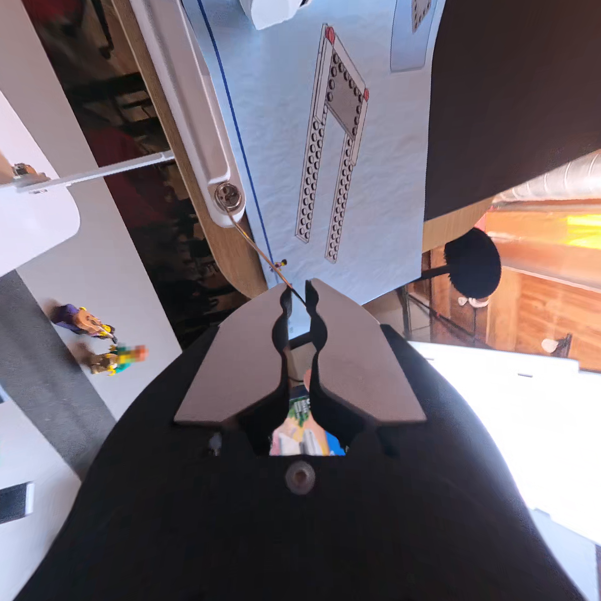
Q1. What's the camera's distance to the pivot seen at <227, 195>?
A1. 10.8 cm

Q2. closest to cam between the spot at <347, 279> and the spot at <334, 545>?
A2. the spot at <334, 545>

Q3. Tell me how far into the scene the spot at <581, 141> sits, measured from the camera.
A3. 20.1 cm

